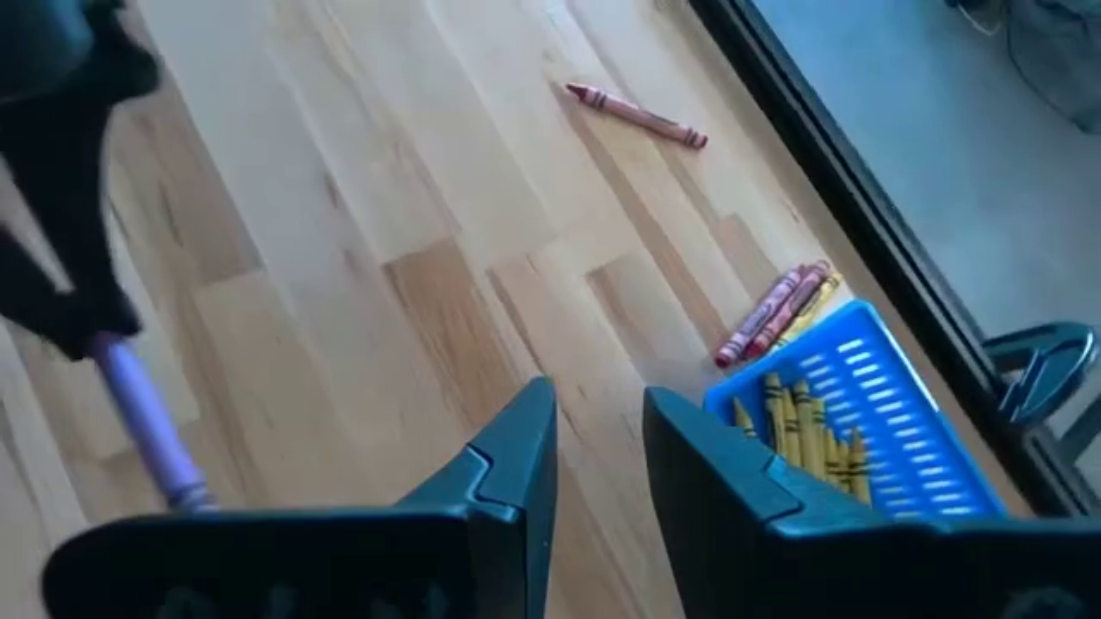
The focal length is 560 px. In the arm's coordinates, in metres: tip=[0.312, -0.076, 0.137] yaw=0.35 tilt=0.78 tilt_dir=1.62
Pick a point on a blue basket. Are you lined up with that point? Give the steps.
Blue basket: at (843, 355)
Where the gripper would land if it went straight down: (489, 474)
Offset right in the picture: about 0.174 m
Offset up in the picture: about 0.060 m
Picture right, in the arm's axes = (cos(yaw), sin(yaw)) = (cos(0.35), sin(0.35)) = (0.939, 0.343)
Picture up, in the arm's axes = (-sin(yaw), cos(yaw)) = (-0.343, 0.939)
Move = offset right * picture right + offset up * picture up = 0.174 * (0.939, 0.343) + 0.060 * (-0.343, 0.939) = (0.143, 0.116) m
New position = tip + move = (0.312, -0.076) + (0.143, 0.116) = (0.455, 0.040) m
Distance to move = sqrt(0.143^2 + 0.116^2) = 0.184 m
Lined up (within 0.02 m)? 0.184 >= 0.02, so no
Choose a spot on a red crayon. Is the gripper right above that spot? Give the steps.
Red crayon: at (816, 272)
Where the gripper would land if it went straight down: (489, 474)
Offset right in the picture: about 0.193 m
Offset up in the picture: about 0.122 m
Picture right, in the arm's axes = (cos(yaw), sin(yaw)) = (cos(0.35), sin(0.35)) = (0.939, 0.343)
Picture up, in the arm's axes = (-sin(yaw), cos(yaw)) = (-0.343, 0.939)
Move = offset right * picture right + offset up * picture up = 0.193 * (0.939, 0.343) + 0.122 * (-0.343, 0.939) = (0.139, 0.181) m
New position = tip + move = (0.312, -0.076) + (0.139, 0.181) = (0.451, 0.105) m
Distance to move = sqrt(0.139^2 + 0.181^2) = 0.228 m
Lined up (within 0.02 m)? 0.228 >= 0.02, so no
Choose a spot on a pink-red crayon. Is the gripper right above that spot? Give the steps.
Pink-red crayon: at (728, 355)
Where the gripper would land if it went straight down: (489, 474)
Offset right in the picture: about 0.124 m
Offset up in the picture: about 0.063 m
Picture right, in the arm's axes = (cos(yaw), sin(yaw)) = (cos(0.35), sin(0.35)) = (0.939, 0.343)
Picture up, in the arm's axes = (-sin(yaw), cos(yaw)) = (-0.343, 0.939)
Move = offset right * picture right + offset up * picture up = 0.124 * (0.939, 0.343) + 0.063 * (-0.343, 0.939) = (0.095, 0.102) m
New position = tip + move = (0.312, -0.076) + (0.095, 0.102) = (0.407, 0.026) m
Distance to move = sqrt(0.095^2 + 0.102^2) = 0.139 m
Lined up (within 0.02 m)? 0.139 >= 0.02, so no
